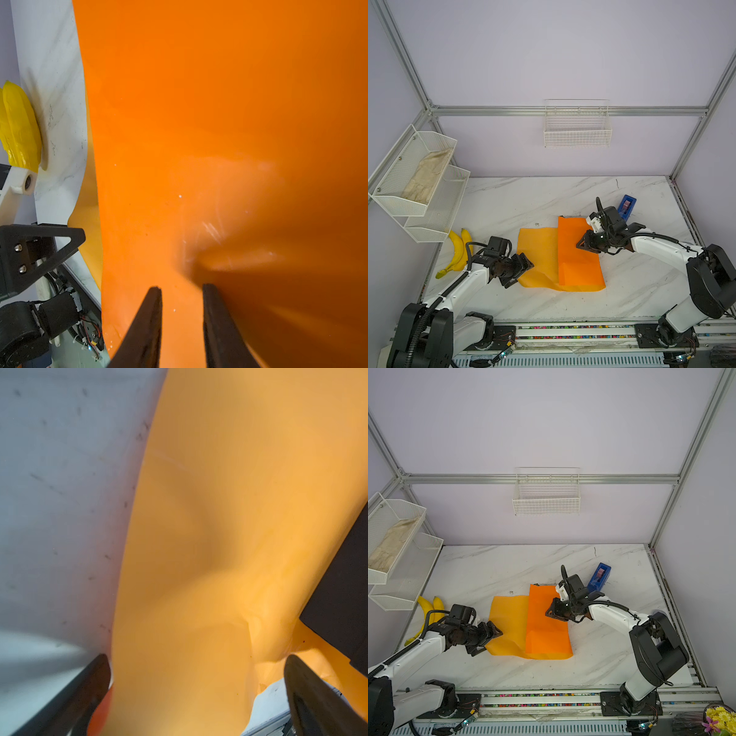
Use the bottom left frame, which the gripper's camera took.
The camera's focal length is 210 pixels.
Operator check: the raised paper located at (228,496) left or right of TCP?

right

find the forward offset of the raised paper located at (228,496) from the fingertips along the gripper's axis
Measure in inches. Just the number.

1.4

